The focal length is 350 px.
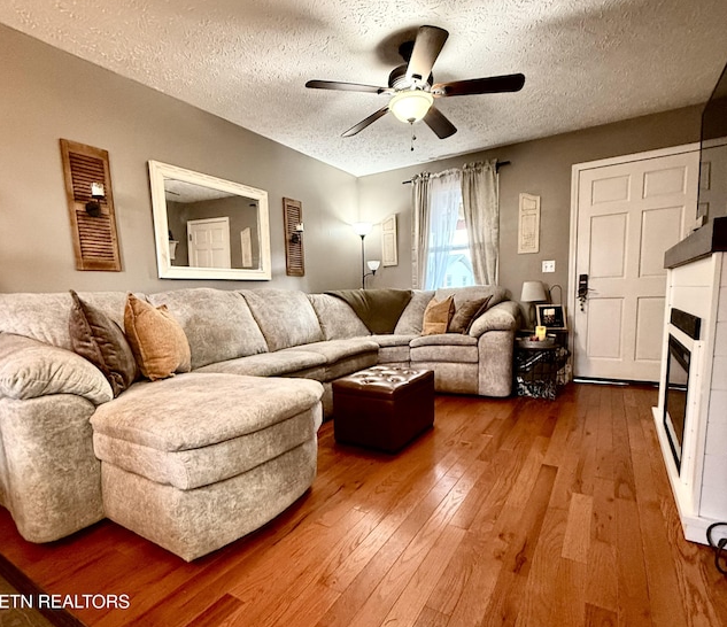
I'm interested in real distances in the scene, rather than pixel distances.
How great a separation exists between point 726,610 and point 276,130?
12.9ft

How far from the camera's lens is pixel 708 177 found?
1762 millimetres

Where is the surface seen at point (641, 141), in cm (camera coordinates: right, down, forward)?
(259, -160, 326)

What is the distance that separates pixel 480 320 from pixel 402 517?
80.7 inches

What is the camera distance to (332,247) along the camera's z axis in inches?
175

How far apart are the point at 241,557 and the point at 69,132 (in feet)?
8.52

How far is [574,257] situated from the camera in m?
3.60

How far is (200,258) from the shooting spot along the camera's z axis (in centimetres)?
295

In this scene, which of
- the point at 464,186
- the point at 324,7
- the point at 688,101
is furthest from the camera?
the point at 464,186

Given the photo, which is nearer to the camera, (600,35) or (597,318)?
(600,35)

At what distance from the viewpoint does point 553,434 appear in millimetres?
2265

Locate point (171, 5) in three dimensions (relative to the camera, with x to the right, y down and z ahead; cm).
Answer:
(-98, -158, 180)

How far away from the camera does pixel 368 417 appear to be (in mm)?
2078

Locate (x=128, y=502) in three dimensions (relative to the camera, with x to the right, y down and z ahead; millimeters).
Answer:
(-904, 726, 1348)

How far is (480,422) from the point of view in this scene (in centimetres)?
253

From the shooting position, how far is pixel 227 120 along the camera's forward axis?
3078mm

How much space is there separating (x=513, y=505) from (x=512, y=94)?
290 cm

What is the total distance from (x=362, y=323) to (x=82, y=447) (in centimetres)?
283

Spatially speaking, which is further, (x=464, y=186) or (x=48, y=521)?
(x=464, y=186)

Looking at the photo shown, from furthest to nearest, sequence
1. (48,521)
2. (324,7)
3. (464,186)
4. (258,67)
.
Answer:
(464,186) > (258,67) > (324,7) > (48,521)

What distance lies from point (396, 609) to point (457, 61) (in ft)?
9.68

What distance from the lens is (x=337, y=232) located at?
178 inches

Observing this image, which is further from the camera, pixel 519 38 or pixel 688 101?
pixel 688 101
